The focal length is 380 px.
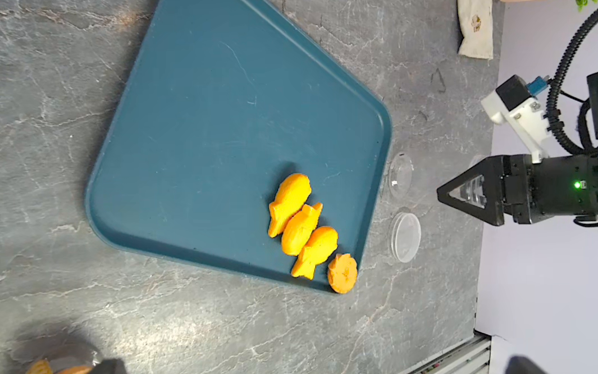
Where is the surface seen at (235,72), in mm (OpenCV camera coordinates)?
(-54, -93, 321)

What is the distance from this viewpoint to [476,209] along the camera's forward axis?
38.9 cm

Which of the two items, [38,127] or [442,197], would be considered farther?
[442,197]

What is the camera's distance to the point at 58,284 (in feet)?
0.83

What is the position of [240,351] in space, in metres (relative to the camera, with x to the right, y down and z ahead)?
(-0.054, 0.141, 0.357)

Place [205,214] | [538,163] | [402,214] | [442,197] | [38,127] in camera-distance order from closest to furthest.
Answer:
[38,127]
[205,214]
[538,163]
[442,197]
[402,214]

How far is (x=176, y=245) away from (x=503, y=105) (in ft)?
1.09

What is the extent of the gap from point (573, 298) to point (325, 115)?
60.3 centimetres

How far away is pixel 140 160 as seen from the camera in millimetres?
276

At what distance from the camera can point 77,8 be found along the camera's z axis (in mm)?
242

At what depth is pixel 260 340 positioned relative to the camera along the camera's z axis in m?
0.37

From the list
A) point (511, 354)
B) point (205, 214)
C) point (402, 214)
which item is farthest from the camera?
point (511, 354)

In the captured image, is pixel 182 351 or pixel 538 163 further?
pixel 538 163

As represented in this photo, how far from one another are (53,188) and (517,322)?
32.05 inches

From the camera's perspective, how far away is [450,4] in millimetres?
562

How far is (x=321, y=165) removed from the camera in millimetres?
403

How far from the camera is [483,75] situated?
661mm

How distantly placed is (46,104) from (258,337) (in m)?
0.26

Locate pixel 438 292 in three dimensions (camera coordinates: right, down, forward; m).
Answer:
(0.225, 0.157, 0.613)

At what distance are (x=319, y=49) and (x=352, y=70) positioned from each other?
70mm

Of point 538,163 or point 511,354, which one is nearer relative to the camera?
point 538,163

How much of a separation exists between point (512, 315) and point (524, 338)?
0.04m

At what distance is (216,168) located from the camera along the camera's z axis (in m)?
0.32
